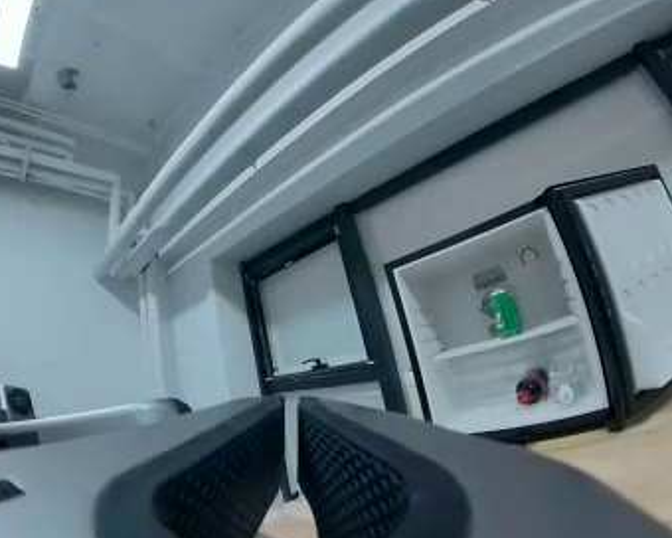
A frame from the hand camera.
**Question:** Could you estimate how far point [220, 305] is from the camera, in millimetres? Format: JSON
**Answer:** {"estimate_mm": 1864}

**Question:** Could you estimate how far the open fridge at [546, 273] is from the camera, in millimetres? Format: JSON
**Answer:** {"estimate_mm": 716}

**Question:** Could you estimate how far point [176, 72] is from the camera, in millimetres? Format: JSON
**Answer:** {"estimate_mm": 1868}

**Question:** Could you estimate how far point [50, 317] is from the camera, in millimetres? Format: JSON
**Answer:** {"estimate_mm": 1635}

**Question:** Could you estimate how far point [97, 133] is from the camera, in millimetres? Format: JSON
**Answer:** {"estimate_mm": 2062}

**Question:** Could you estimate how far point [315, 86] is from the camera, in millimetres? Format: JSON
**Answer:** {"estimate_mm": 1045}

